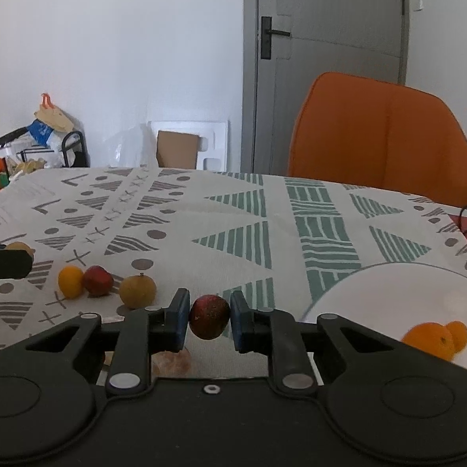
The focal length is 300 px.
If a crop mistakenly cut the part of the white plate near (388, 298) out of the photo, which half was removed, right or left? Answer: right
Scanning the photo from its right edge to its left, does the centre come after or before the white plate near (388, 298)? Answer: after
